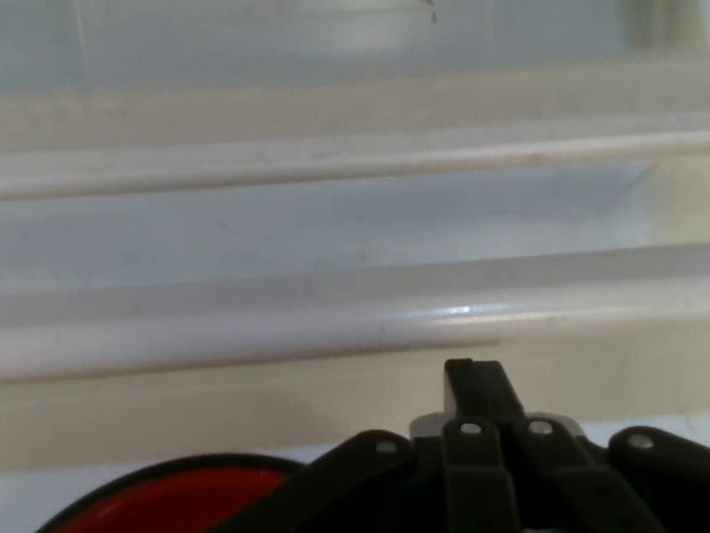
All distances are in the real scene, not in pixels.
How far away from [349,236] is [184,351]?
152 mm

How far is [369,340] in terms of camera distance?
0.602 ft

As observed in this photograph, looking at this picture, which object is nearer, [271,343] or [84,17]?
[271,343]

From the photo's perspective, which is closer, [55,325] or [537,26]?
[55,325]

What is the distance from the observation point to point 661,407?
303 millimetres

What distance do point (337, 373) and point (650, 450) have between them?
17.9cm

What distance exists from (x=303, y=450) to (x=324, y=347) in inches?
4.64

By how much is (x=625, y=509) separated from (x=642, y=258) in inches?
3.86

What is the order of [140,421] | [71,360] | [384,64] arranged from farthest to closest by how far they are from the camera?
[384,64] → [140,421] → [71,360]

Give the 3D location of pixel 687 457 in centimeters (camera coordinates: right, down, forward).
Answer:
(5.4, 3.1, 13.0)

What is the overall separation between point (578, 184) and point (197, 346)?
213mm

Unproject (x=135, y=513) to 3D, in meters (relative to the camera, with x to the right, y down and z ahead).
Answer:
(-0.063, 0.071, 0.222)

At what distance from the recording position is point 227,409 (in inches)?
11.57

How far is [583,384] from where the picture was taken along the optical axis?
0.305 m

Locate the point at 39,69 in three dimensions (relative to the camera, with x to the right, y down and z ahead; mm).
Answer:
(-139, -87, 342)

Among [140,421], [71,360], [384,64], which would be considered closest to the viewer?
[71,360]

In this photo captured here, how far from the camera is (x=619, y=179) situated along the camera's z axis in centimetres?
34.0

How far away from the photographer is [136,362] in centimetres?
18.1

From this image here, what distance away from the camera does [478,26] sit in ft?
1.175

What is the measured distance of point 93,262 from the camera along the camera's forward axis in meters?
0.315

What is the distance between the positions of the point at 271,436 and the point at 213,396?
0.027 metres

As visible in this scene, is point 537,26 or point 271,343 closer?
point 271,343

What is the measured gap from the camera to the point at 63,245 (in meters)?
0.317
